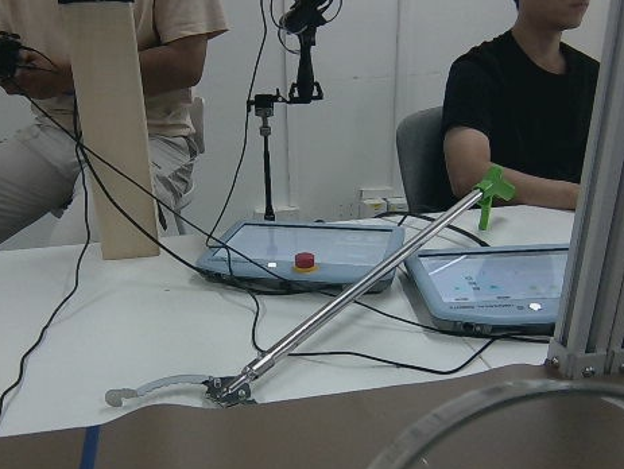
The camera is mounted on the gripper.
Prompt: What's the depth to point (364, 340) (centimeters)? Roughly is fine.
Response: About 75 centimeters

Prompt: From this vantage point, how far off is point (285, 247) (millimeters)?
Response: About 962 millimeters

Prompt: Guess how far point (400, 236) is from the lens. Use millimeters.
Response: About 990 millimeters

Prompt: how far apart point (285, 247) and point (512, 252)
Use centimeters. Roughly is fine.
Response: About 34 centimeters

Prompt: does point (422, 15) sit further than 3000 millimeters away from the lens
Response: No

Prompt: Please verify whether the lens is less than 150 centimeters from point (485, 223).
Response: Yes

